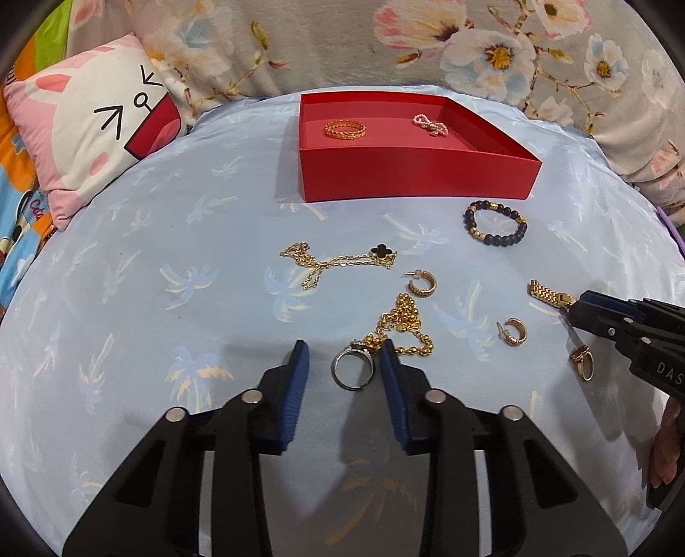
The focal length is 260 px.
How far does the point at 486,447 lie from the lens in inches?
2.41

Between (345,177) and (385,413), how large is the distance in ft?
0.559

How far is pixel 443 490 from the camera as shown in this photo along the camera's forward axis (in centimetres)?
4.1

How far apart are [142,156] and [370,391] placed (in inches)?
20.75

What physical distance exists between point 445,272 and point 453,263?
1.1 cm

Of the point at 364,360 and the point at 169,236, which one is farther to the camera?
the point at 169,236

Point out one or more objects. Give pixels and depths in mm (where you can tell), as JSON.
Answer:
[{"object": "silver ring", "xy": [351, 370]}, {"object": "gold bangle", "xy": [344, 128]}, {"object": "black bead bracelet", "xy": [494, 223]}, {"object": "red tray", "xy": [420, 178], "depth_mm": 206}, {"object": "gold ring", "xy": [583, 362]}, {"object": "light blue palm-print sheet", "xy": [171, 279], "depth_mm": 160}]

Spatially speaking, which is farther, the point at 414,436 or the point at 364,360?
the point at 364,360

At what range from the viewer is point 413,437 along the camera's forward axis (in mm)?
63

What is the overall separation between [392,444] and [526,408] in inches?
2.98

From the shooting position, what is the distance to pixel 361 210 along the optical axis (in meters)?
0.207

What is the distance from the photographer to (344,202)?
0.214 m

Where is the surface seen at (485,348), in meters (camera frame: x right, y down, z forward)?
(0.079, 0.039, 0.128)

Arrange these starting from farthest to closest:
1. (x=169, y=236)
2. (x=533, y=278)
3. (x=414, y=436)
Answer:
(x=169, y=236) > (x=533, y=278) > (x=414, y=436)

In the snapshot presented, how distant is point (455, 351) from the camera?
128 mm

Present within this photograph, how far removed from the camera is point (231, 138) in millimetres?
332

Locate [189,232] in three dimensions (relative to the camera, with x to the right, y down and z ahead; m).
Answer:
(-0.130, -0.039, 0.194)

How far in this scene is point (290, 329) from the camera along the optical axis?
5.43 inches
